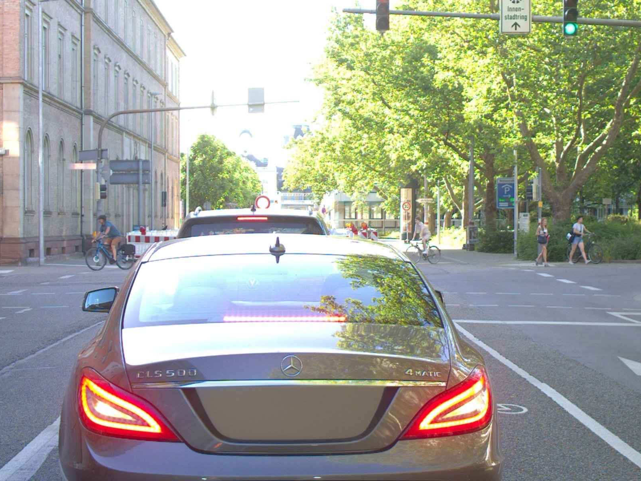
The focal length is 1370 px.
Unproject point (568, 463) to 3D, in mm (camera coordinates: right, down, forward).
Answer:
(1581, 1411, 8773)

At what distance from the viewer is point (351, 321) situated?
5.53m

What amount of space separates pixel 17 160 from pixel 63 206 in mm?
5771

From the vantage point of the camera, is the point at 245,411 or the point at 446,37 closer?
the point at 245,411

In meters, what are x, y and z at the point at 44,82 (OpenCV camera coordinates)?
(-9.38, -5.32, 46.62)

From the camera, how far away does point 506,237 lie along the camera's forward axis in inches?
2661

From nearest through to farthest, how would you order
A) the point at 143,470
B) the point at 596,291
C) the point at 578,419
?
the point at 143,470 → the point at 578,419 → the point at 596,291

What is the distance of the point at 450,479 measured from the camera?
5109mm

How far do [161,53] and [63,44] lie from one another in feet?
94.8

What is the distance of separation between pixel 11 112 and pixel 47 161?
305cm

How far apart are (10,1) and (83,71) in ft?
32.1

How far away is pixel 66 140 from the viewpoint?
50222mm

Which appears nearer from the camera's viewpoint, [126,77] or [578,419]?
[578,419]

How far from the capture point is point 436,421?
5208mm

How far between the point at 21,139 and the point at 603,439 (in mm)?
36801

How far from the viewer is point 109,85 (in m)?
59.3

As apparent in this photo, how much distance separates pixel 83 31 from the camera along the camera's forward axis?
2117 inches

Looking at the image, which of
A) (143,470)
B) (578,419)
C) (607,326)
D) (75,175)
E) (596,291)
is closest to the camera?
(143,470)

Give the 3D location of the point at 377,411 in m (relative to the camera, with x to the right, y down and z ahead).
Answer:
(0.21, 0.63, 5.13)

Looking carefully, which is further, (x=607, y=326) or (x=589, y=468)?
(x=607, y=326)

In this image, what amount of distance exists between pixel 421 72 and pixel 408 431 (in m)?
61.4

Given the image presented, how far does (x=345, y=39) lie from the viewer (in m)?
70.8

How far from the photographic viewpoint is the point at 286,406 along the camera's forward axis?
510 cm
